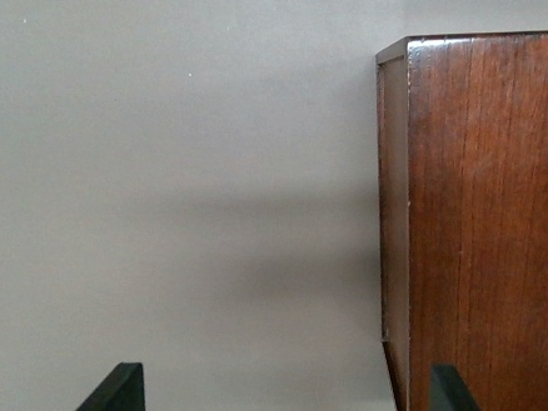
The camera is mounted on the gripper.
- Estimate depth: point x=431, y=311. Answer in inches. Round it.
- Roughly 14 in from the viewpoint.
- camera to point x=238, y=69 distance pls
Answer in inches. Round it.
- 21 in, roughly.
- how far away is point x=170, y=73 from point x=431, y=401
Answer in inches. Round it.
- They're about 18 in apart.
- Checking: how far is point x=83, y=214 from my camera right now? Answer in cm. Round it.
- It's roughly 58 cm from the lens.
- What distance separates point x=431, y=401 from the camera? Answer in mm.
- 148 mm from the camera.
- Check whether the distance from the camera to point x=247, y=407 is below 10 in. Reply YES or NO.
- NO
